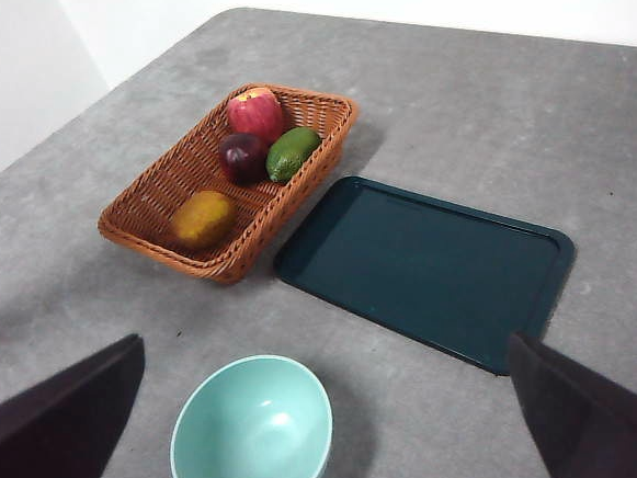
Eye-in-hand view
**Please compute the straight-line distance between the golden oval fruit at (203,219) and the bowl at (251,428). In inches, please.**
8.7

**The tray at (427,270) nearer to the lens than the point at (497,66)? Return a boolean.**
True

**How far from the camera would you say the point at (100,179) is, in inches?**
27.7

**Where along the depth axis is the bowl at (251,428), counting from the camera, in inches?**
16.2

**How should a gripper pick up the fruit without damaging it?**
Grip gently around its sides

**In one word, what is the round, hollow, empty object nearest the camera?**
Bowl

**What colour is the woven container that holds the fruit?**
Orange-brown

